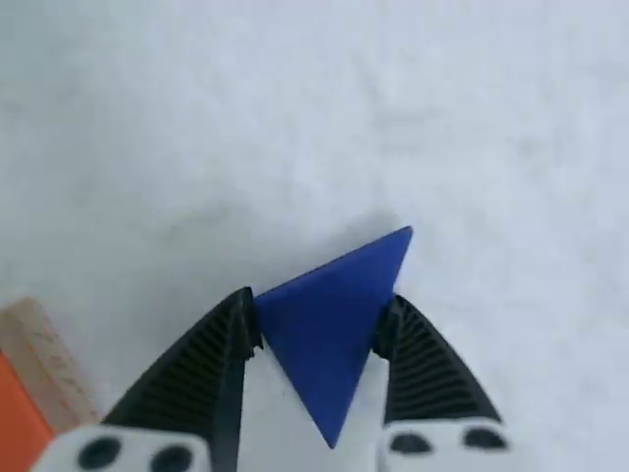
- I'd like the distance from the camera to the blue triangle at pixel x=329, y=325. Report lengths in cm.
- 12.7 centimeters
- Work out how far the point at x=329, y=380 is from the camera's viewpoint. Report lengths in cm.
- 13.2 centimeters
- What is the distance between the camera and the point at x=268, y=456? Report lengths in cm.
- 15.6 centimeters
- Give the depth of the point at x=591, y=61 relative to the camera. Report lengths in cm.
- 11.2 centimeters
